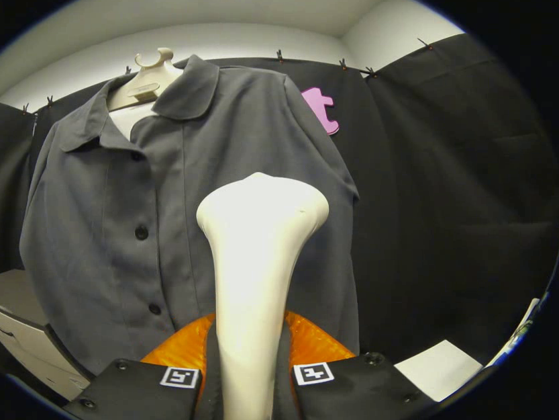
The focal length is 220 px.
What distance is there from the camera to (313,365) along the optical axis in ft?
0.21

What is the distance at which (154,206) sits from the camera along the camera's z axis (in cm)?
19.9

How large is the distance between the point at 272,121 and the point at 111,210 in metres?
0.21

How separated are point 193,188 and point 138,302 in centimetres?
15.6

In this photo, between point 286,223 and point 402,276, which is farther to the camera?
point 402,276

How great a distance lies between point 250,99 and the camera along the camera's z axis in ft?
0.78

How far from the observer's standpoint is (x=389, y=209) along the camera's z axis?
921 mm

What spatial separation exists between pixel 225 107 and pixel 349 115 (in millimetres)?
896

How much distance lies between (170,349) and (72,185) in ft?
0.83

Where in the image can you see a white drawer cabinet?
(19, 332)

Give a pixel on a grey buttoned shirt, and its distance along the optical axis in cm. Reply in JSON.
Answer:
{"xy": [127, 238], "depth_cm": 18.6}

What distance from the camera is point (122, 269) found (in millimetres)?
181

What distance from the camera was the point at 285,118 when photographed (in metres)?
0.23

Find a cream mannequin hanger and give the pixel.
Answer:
[150,77]

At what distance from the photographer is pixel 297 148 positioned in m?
0.23

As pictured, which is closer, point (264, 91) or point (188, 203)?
point (188, 203)

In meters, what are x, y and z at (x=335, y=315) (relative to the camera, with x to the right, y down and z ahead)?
(0.062, 0.122, 0.197)

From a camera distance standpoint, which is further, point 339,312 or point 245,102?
point 245,102

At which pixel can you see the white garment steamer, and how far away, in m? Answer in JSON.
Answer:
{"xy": [256, 259], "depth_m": 0.114}

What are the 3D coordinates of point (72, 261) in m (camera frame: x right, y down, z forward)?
(-0.242, 0.068, 0.167)

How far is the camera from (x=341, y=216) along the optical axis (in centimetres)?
20.3
